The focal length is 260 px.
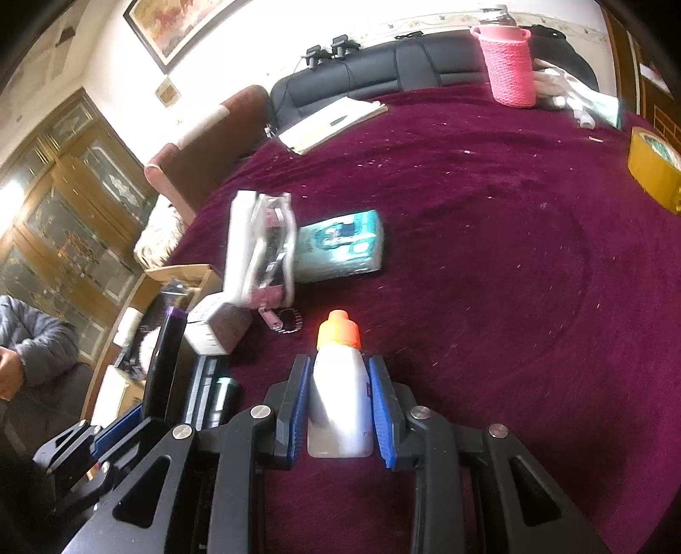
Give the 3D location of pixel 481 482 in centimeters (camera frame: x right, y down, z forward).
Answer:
(4.3, 5.6, 5.3)

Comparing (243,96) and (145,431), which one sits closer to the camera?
(145,431)

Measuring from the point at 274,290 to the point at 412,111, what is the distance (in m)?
0.39

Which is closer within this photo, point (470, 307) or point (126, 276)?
point (470, 307)

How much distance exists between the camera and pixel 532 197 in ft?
0.56

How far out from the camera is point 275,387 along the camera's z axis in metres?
0.10

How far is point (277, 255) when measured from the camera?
0.17m

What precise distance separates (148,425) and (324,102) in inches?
60.74

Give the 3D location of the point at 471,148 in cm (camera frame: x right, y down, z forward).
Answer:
(15.4, -16.6, 23.7)

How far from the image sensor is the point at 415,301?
170 millimetres

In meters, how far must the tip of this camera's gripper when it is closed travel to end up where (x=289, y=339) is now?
0.07

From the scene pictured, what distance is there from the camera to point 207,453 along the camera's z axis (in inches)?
2.43

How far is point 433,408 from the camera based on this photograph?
128 mm

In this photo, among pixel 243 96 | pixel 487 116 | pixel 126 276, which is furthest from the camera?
pixel 126 276

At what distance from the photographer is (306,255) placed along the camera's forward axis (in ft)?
0.69

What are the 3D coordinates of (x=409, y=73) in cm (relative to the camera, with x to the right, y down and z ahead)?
(34.8, -105.7, 88.9)

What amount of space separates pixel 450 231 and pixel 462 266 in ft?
0.12

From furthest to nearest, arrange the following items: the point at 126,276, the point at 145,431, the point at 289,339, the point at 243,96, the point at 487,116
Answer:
the point at 126,276, the point at 243,96, the point at 487,116, the point at 289,339, the point at 145,431

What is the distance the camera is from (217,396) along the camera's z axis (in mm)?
177

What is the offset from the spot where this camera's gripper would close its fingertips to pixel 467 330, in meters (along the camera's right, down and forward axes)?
(0.078, -0.014, 0.014)

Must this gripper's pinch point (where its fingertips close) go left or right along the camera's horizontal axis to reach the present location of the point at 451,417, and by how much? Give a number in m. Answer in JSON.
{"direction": "right", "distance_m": 0.061}

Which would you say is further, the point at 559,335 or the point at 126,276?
the point at 126,276

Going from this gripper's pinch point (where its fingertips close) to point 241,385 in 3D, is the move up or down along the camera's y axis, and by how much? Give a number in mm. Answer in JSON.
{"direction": "down", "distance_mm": 36}

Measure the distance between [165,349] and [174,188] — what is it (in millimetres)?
1316

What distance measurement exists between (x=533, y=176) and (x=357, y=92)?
1.27 m

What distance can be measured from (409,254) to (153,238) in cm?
246.2

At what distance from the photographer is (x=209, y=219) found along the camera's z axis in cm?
40.0
